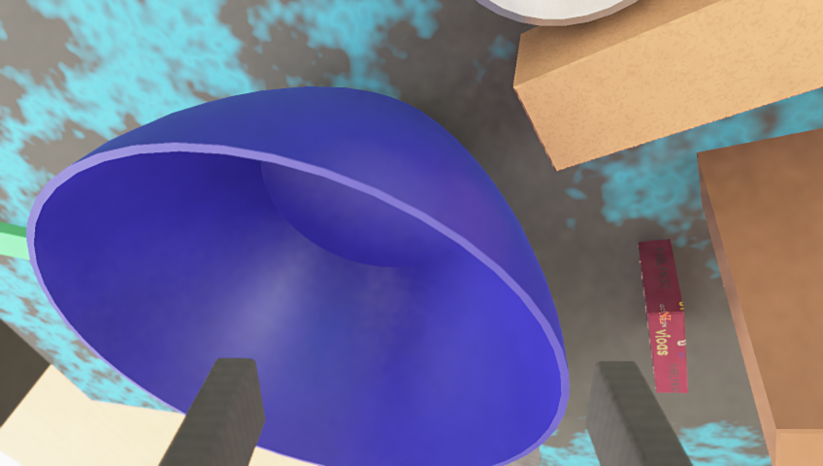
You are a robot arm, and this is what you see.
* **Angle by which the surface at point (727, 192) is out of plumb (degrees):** 0 deg
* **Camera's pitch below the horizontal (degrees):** 44 deg
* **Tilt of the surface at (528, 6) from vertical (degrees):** 90 deg
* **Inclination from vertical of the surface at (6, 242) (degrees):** 90 deg
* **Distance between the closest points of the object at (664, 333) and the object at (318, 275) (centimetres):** 5.4cm
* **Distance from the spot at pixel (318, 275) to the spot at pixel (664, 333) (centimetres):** 19.0cm
